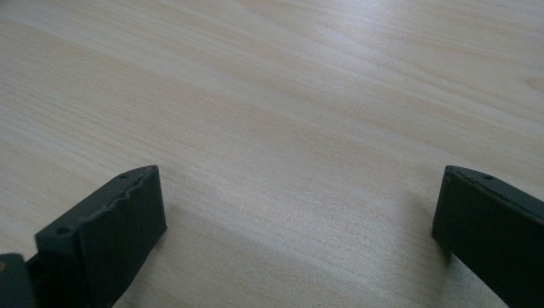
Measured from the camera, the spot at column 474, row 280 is 3 inches away.
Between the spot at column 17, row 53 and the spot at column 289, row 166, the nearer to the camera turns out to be the spot at column 289, row 166.
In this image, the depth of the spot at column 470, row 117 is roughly 5 inches.
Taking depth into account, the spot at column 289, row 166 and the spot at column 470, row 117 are 3 inches apart.
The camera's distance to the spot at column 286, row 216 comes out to 4 inches.
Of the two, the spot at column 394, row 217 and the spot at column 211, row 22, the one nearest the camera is the spot at column 394, row 217.
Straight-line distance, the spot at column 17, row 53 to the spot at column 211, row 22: 4 inches.
